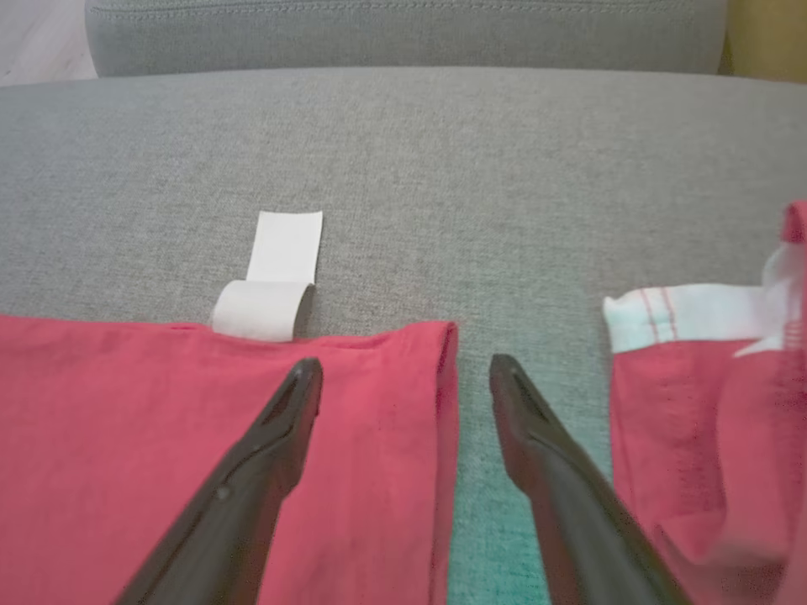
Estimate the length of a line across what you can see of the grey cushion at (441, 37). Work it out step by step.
Physical size: about 51.5 cm
Endpoints: (88, 37), (723, 37)
Apparent size = 723 - 88 = 635 px
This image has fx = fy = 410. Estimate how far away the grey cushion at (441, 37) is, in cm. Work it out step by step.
Depth = focal length * physical size / apparent size = 410 * 51.5 / 635 = 33.3 cm
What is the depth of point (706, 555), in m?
0.09
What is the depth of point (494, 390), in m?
0.10
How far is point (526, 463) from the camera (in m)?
0.08
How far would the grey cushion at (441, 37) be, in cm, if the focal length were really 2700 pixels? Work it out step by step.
Depth = focal length * physical size / apparent size = 2700 * 51.5 / 635 = 219.0 cm
